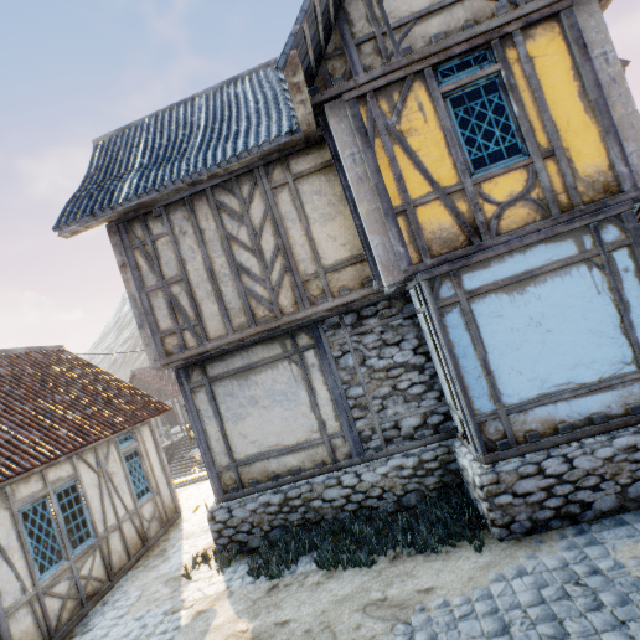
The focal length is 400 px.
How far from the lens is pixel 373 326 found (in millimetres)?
7640

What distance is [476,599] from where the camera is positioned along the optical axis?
4691mm

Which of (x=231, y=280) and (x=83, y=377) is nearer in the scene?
(x=231, y=280)

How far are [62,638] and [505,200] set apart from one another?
10.2m

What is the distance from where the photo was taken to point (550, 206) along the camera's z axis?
595 centimetres

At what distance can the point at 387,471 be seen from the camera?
7.39 m

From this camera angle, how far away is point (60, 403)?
371 inches

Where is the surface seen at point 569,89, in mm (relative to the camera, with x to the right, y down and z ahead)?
(3573, -3294, 5983)

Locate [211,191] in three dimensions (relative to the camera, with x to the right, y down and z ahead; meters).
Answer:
(-2.04, -2.39, 7.42)

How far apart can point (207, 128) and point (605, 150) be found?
7.18 metres

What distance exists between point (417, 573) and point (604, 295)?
4.71m

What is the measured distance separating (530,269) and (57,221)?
8182 mm

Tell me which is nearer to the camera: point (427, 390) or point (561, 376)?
point (561, 376)

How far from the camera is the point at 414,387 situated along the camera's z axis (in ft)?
24.8

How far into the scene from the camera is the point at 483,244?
236 inches

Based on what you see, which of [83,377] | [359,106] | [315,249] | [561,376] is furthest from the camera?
[83,377]

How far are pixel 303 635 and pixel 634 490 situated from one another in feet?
15.7

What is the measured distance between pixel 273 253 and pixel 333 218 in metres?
1.24

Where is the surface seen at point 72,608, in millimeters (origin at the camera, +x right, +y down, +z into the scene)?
(-4533, 5276, 6887)

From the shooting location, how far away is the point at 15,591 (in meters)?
6.05

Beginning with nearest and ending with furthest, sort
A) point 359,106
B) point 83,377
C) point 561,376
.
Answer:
point 561,376 < point 359,106 < point 83,377

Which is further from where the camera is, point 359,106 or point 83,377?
point 83,377

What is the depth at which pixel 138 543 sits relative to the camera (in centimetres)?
903
